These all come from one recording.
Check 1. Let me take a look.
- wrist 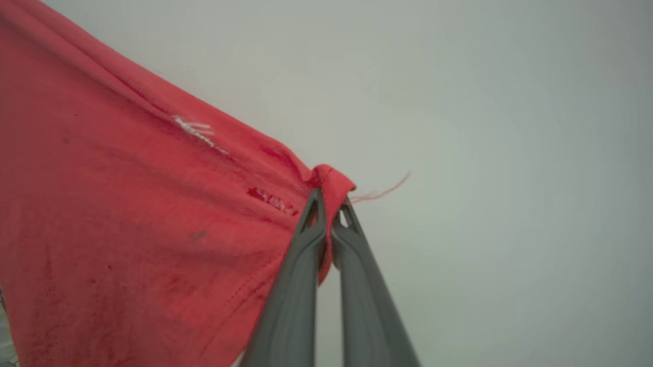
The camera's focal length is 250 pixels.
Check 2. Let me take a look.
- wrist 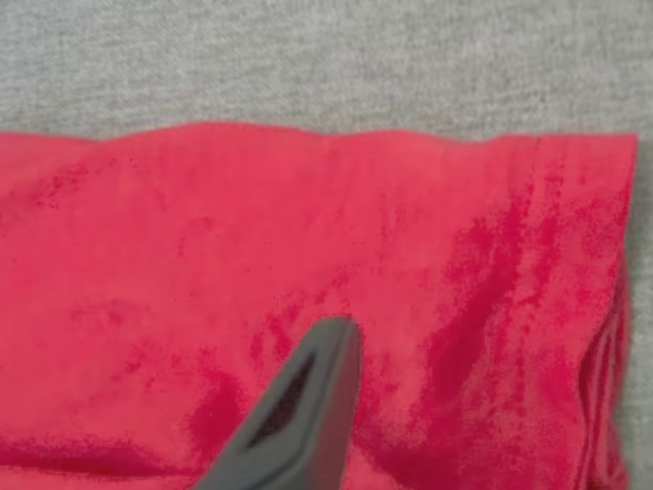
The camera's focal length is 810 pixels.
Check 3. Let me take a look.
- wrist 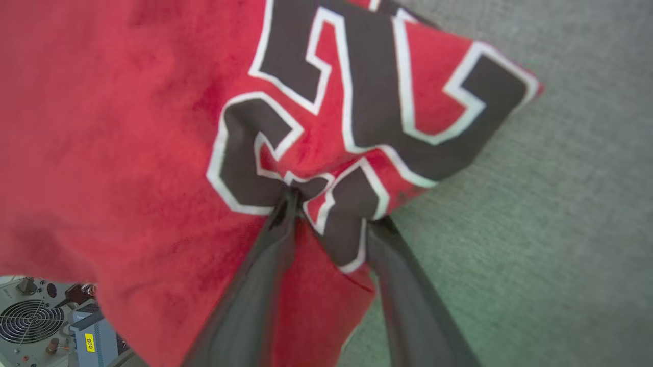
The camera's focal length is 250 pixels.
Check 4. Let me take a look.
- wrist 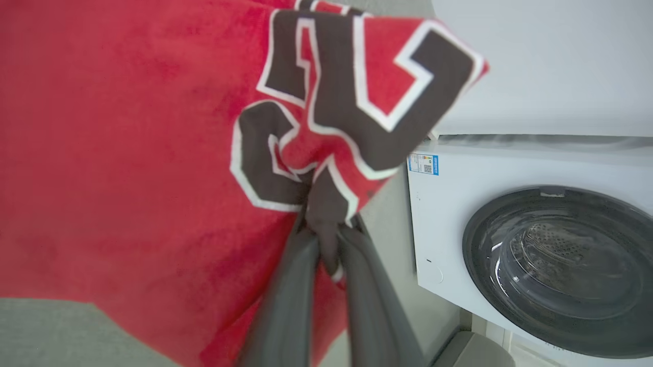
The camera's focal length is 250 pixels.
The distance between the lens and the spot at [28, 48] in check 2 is 205 mm.
